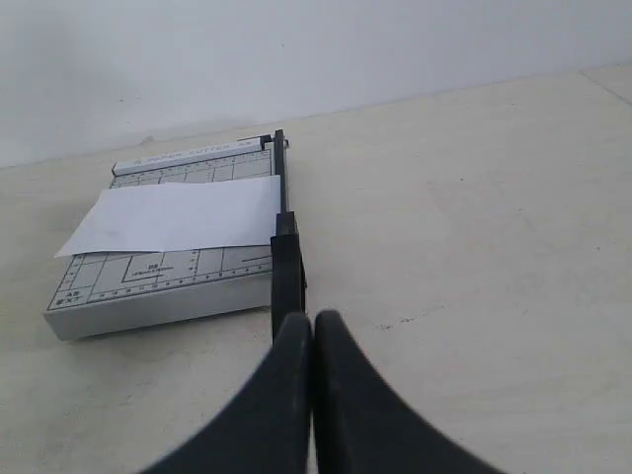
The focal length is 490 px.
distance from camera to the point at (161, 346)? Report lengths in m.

approx. 0.364 metres

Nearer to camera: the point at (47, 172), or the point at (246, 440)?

the point at (246, 440)

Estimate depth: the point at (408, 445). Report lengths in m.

approx. 0.065 metres

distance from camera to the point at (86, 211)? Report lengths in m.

approx. 0.548 metres

